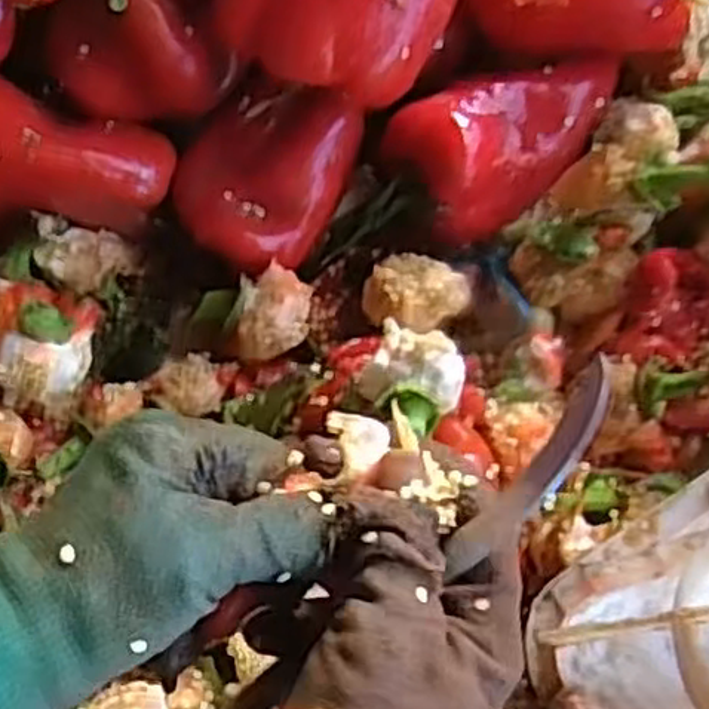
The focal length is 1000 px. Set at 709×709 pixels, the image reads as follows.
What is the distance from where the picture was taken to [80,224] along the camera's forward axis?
0.480 meters

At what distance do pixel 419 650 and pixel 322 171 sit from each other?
270mm

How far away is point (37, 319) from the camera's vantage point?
0.449 metres

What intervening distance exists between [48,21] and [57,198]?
7.7cm

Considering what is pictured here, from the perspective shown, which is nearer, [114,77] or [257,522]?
[257,522]

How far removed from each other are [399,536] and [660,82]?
31.2 cm

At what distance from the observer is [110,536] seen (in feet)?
0.859

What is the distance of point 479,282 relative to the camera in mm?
502

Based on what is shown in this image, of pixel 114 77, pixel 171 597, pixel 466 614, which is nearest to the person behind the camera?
pixel 171 597

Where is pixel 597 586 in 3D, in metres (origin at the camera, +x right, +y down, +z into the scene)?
(0.099, 0.097, 0.423)

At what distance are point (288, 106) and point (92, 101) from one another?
9.0cm

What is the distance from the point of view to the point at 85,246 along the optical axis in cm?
48.1

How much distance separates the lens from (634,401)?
46.5 cm

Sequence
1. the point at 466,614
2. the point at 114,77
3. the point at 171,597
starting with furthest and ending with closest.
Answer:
the point at 114,77, the point at 466,614, the point at 171,597

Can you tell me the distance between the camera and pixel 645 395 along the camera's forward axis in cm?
46.3

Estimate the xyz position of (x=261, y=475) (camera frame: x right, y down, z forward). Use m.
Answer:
(-0.028, 0.037, 0.299)

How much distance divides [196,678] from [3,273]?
0.695 ft

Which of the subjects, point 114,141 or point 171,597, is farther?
point 114,141

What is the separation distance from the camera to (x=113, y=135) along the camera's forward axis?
46.4cm

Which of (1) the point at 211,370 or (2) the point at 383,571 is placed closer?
(2) the point at 383,571

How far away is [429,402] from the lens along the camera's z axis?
42.6 cm

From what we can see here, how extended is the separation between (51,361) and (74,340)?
0.80 inches

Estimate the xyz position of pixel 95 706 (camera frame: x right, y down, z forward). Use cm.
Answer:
(-10.3, 14.1, 37.8)
